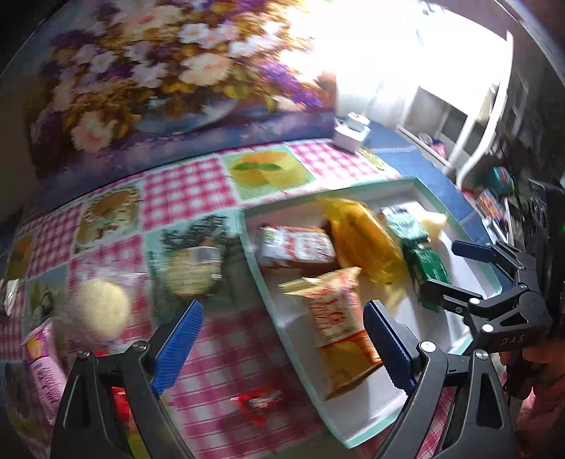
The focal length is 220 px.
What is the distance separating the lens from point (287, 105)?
0.32 meters

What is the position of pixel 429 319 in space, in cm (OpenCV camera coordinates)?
(16.0, 8.2, 18.3)

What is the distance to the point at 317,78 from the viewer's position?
30.5 centimetres

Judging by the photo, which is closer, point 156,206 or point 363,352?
point 363,352

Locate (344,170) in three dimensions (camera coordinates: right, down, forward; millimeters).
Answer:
(100, -115, 323)

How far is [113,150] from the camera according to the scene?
241 mm

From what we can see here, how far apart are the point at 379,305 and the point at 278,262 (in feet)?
0.34

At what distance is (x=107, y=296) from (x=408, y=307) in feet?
0.94

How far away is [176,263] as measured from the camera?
17.9 cm

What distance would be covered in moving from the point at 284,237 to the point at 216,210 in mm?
100

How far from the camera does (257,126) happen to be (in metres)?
0.33

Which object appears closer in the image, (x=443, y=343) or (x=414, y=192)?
(x=443, y=343)

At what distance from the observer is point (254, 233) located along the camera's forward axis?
0.22 metres

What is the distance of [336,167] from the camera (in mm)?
327

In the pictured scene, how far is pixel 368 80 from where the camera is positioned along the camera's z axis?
428 millimetres

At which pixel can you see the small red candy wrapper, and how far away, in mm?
(260, 403), 123 mm

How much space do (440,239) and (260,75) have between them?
37.6cm
